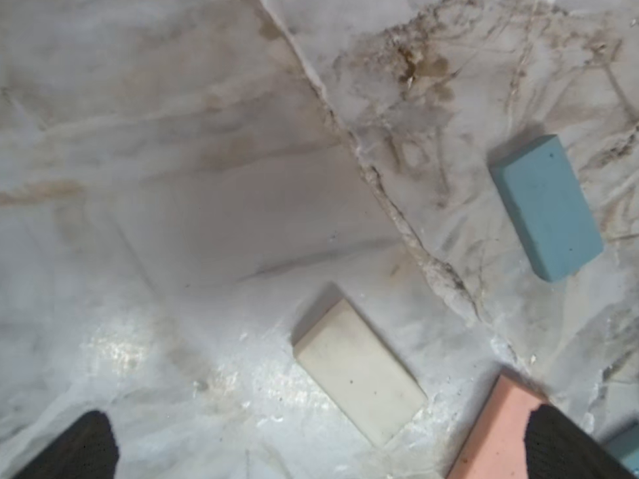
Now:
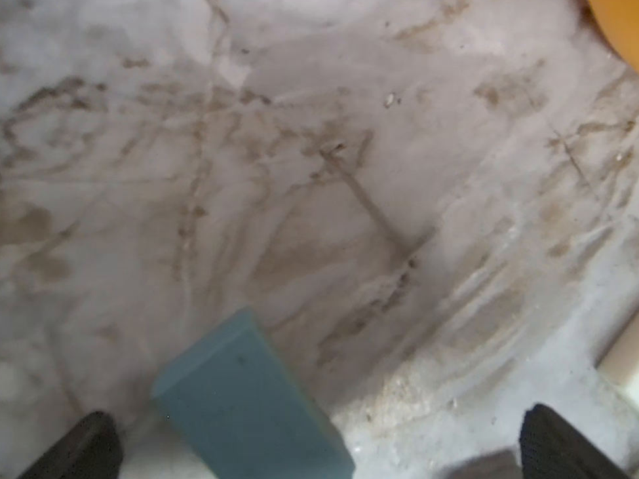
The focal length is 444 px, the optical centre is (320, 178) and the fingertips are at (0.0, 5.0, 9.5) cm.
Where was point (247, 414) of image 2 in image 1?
[550, 191]
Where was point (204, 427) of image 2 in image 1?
[526, 193]
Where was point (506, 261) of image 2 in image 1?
out of view
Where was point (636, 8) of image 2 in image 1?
out of view
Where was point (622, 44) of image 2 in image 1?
out of view
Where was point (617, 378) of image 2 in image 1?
out of view
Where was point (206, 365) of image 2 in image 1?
[532, 155]
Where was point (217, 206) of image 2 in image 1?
[532, 72]
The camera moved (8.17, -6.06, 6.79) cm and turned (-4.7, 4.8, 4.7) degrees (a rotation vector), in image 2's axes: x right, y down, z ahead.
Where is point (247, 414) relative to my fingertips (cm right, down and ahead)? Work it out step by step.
Same point in image 1: (550, 191)
Lens distortion: small
With the camera's turn undone = (550, 191) rotated by (4.7, -4.8, -4.7) degrees = (504, 138)
Disparity in y = 138 − 414 = -276 px
Pixels from centre = 138 − 178 = -40 px
Depth = (focal length × move down − pixels from centre × move ahead) / disparity = (444 × (-6.06) − (-40) × 6.79) / (-276) = (-2690.64 − (-271.6)) / (-276) = -2419.04 / (-276) = 8.8 cm
Right of the camera ≈ -1.4 cm
Down from the camera ≈ 4.4 cm
Offset = (right, down, depth) − fingertips = (-1.4, 4.4, 8.8) − (0.0, 5.0, 9.5) = (-1.4, -0.6, -0.7) cm
Would the fingertips close on that exact spot? yes
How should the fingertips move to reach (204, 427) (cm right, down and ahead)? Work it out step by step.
Same point in image 1: (526, 193)
Lens distortion: small
With the camera's turn undone = (526, 193) rotated by (4.7, -4.8, -4.7) degrees = (482, 142)
Disparity in y = 142 − 427 = -285 px
Pixels from centre = 142 − 178 = -36 px
Depth = (focal length × move down − pixels from centre × move ahead) / disparity = (444 × (-6.06) − (-36) × 6.79) / (-285) = (-2690.64 − (-244.44)) / (-285) = -2446.2 / (-285) = 8.6 cm
Right of the camera ≈ -2.2 cm
Down from the camera ≈ 4.5 cm
Offset = (right, down, depth) − fingertips = (-2.2, 4.5, 8.6) − (0.0, 5.0, 9.5) = (-2.2, -0.5, -0.9) cm
Would the fingertips close on that exact spot? maybe
